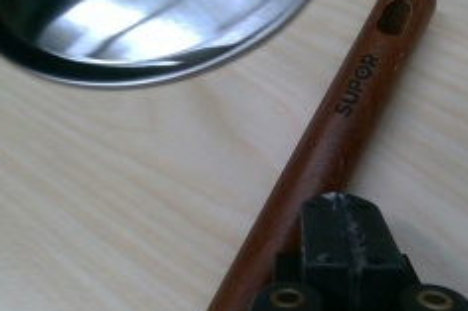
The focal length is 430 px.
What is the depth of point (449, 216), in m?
0.120
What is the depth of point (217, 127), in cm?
13.7
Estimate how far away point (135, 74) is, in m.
0.146
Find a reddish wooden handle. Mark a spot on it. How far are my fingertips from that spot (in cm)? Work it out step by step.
Where the fingertips would meet: at (326, 220), depth ~ 11.2 cm
Reddish wooden handle: at (359, 107), depth ~ 11.8 cm
Ahead = object depth - fingertip depth = 11.8 - 11.2 = 0.6 cm
Right of the fingertips ~ 1.0 cm
Down from the fingertips ~ -3.1 cm
Straight-line distance = sqrt(ahead**2 + right**2 + down**2) = sqrt(0.6**2 + 1.0**2 + (-3.1)**2) = 3.3 cm
